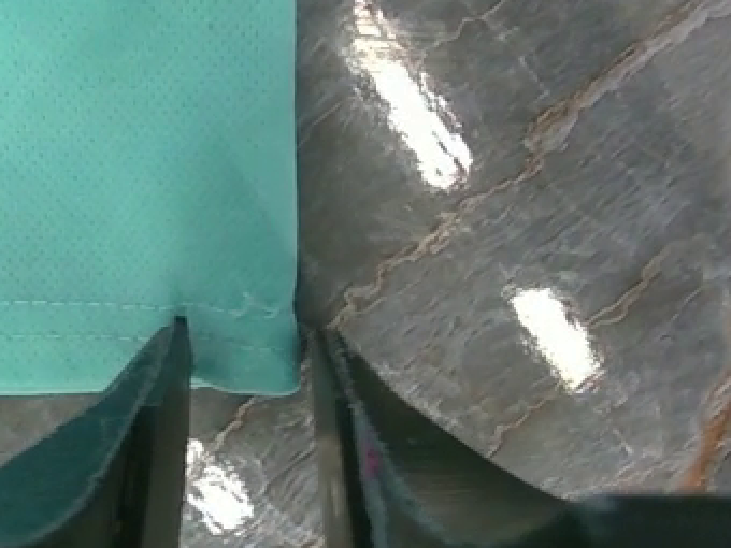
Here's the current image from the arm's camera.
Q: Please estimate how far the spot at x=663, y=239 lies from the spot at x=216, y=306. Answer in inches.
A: 3.2 inches
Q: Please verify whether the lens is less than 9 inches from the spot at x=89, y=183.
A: yes
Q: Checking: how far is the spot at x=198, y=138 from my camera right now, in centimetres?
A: 13.9 centimetres
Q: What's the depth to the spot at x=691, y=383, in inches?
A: 6.6 inches
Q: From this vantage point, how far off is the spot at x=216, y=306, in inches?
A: 5.8 inches
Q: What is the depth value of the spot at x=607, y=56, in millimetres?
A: 148 millimetres
